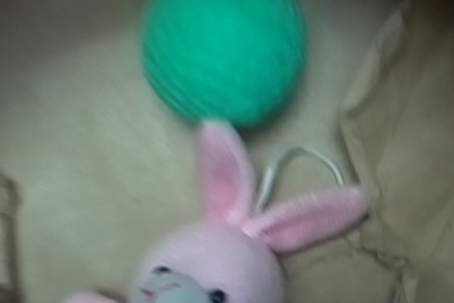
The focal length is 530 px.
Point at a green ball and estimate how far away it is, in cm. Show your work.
Location: (225, 27)
Edge pixels: (144, 43), (305, 43)
Size in pixels = 305 - 144 = 161 px
Physical size ~ 3.7 cm
Depth = focal length * physical size / size in pixels = 530 * 3.7 / 161 = 12.2 cm
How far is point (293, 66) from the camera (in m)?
0.120
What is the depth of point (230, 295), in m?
0.117
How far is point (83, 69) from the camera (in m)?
0.146
